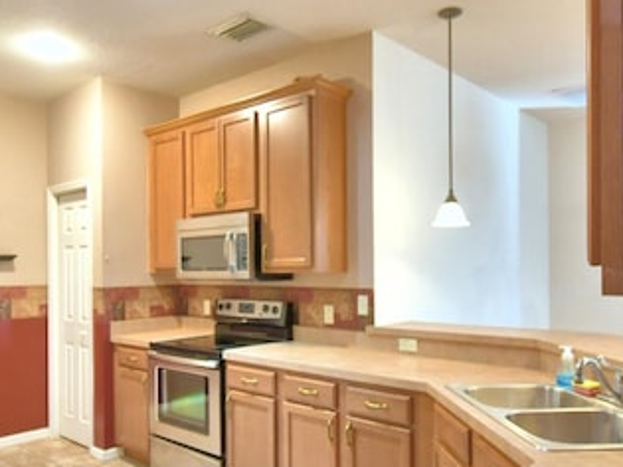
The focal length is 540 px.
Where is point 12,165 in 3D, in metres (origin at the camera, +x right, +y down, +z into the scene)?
(-2.47, -0.55, 4.49)

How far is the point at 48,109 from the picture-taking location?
4705 mm

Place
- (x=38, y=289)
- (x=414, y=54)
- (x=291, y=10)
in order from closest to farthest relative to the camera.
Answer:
(x=291, y=10), (x=414, y=54), (x=38, y=289)

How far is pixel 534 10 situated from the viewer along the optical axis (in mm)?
3164

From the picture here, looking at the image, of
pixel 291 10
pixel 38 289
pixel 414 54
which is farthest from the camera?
pixel 38 289

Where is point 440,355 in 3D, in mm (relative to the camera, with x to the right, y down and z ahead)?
(703, 674, 2964)

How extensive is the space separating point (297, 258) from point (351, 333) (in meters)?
0.59

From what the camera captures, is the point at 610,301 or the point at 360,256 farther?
the point at 610,301

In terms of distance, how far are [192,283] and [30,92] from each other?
2.03 meters

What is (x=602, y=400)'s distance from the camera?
2.01m

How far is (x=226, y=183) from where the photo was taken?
3.73 metres

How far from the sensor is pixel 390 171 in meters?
3.53

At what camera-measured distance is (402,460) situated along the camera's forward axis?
238 centimetres

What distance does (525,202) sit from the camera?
17.4 ft

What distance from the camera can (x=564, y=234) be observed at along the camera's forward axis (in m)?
5.41

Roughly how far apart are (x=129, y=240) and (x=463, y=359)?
8.87 ft

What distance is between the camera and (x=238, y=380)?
3.08 metres

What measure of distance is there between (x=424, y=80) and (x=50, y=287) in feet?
11.3

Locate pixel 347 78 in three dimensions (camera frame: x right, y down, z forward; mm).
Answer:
(219, -958, 3490)

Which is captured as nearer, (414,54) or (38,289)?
(414,54)

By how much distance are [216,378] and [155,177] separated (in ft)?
6.09

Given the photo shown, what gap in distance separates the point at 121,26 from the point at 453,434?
2.85 meters

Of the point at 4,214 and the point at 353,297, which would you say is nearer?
the point at 353,297
